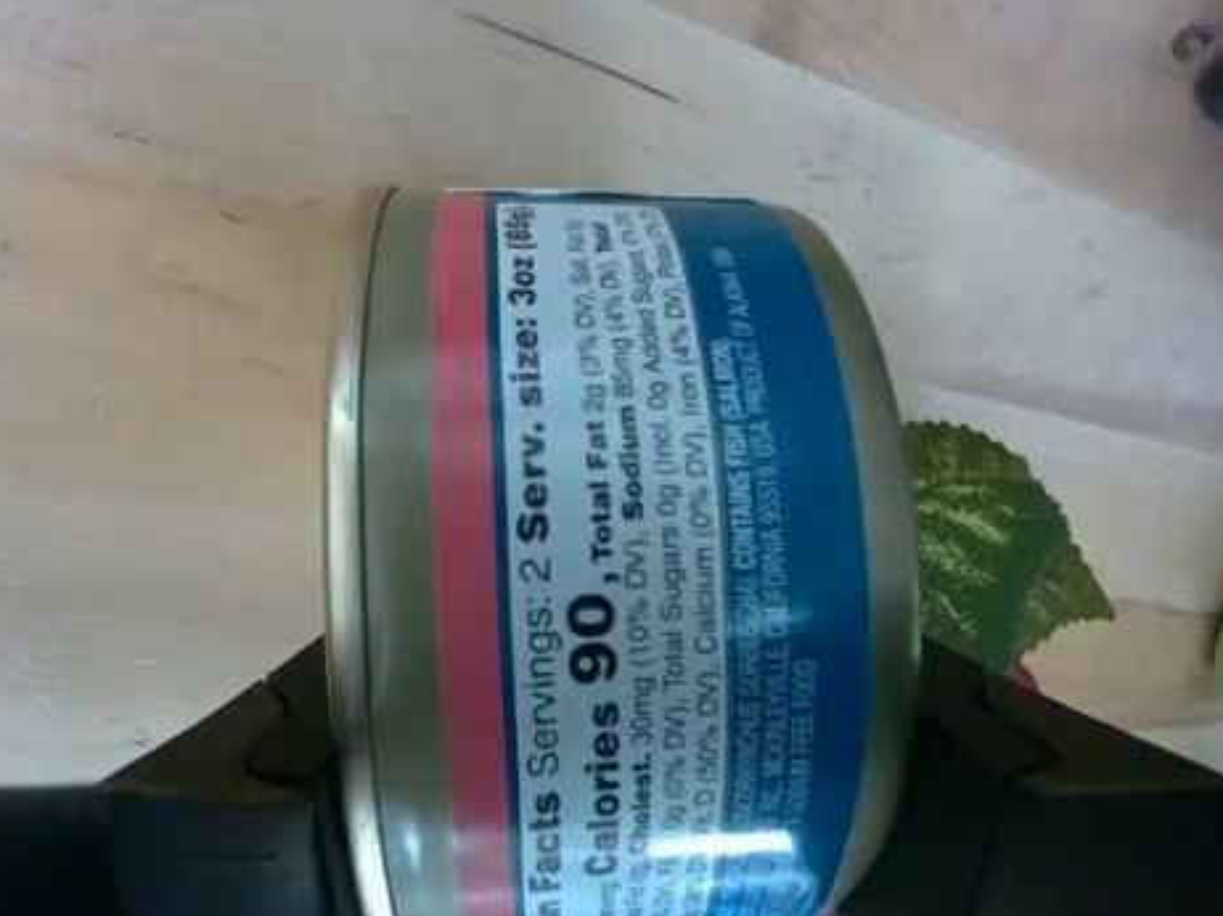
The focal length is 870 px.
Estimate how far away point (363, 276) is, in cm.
6.9
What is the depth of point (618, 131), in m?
0.136
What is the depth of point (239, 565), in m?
0.137
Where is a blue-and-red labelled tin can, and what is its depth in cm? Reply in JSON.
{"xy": [623, 509], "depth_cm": 6.2}
